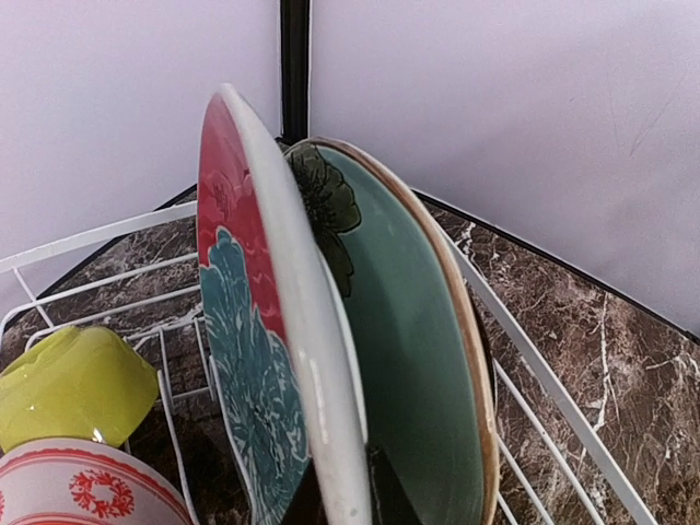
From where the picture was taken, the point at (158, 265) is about 33.4cm away.
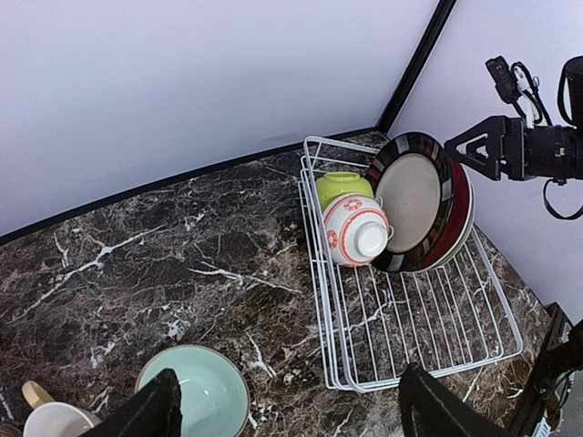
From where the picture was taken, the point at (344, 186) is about 46.2cm away.
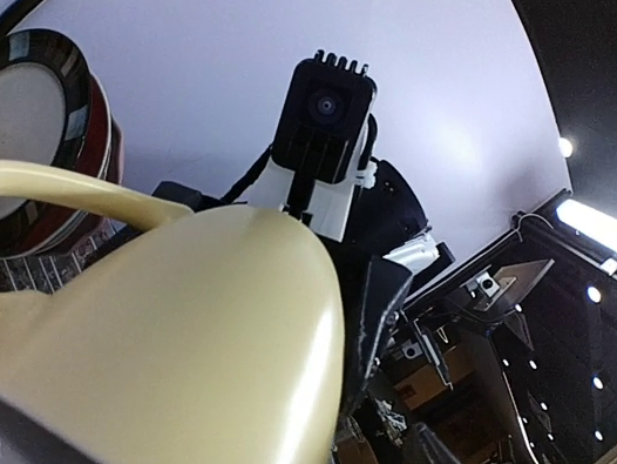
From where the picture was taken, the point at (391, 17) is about 69.9cm away.
